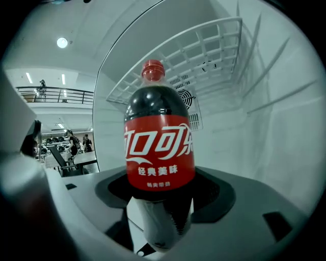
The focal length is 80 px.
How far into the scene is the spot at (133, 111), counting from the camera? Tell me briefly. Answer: The spot at (133, 111) is at a depth of 6.7 centimeters.
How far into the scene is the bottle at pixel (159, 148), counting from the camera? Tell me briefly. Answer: The bottle at pixel (159, 148) is at a depth of 5.9 centimeters.
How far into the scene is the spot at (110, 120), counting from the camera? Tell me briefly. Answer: The spot at (110, 120) is at a depth of 21.9 centimeters.
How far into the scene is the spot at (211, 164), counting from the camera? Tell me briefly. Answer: The spot at (211, 164) is at a depth of 20.5 centimeters.
